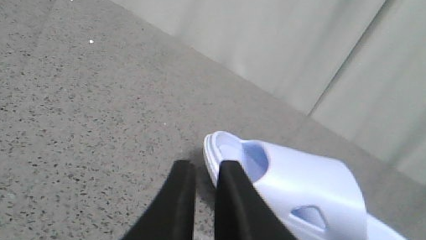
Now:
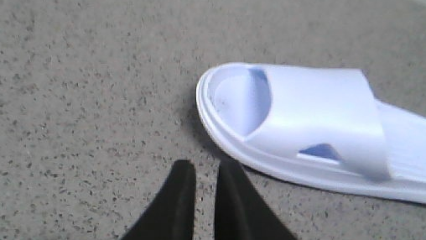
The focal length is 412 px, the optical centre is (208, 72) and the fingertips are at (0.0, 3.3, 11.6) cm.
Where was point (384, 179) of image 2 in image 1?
out of view
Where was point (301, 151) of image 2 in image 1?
[293, 211]
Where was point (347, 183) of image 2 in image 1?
out of view
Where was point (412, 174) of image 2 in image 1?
out of view
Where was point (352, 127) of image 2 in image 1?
[338, 197]
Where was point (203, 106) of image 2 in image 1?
[210, 151]
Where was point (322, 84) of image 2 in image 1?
[310, 162]
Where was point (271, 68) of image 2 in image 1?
[266, 143]
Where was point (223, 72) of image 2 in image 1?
[224, 137]
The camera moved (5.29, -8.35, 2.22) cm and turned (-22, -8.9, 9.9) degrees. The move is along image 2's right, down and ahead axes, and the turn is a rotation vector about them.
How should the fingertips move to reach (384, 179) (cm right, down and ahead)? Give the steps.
In image 1: out of view, so can't triangulate
Depth ≈ 28.9 cm
Right of the camera ≈ 12.2 cm
Down from the camera ≈ 7.4 cm
Offset = (right, down, depth) − fingertips = (12.2, 7.4, 28.9) − (0.0, 3.3, 11.6) = (12.2, 4.1, 17.3) cm
Between the fingers? no
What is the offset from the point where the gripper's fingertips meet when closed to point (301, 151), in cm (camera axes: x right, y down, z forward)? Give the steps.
In image 1: (293, 211)
Lens distortion: small
Without the rotation = (293, 211) rotated by (22, 8.9, -9.9) degrees = (367, 29)
Shift in y = 29 − 151 = -122 px
Pixels from centre = 29 − 72 = -43 px
Depth = (focal length × move down − pixels from centre × move ahead) / shift = (412 × (-8.35) − (-43) × 2.22) / (-122) = (-3440.2 − (-95.46)) / (-122) = -3344.74 / (-122) = 27.4 cm
Right of the camera = (x − centre x) × depth / focal length = (301 − 208) × 27.4 / 412 = 6.2 cm
Down from the camera = (y − centre y) × depth / focal length = (151 − 72) × 27.4 / 412 = 5.3 cm
Offset = (right, down, depth) − fingertips = (6.2, 5.3, 27.4) − (0.0, 3.3, 11.6) = (6.2, 2.0, 15.8) cm
Between the fingers? no
